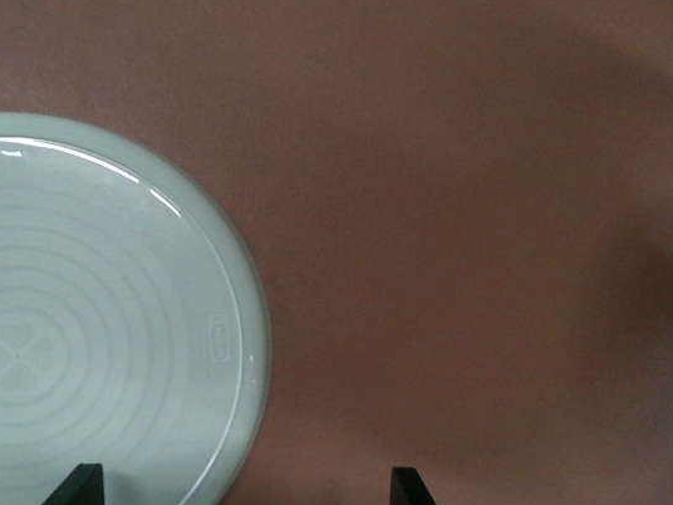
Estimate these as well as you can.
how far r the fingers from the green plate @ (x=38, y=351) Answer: 3.5 in
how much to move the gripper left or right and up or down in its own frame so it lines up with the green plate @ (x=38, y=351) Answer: 3.0 in left and 1.6 in up
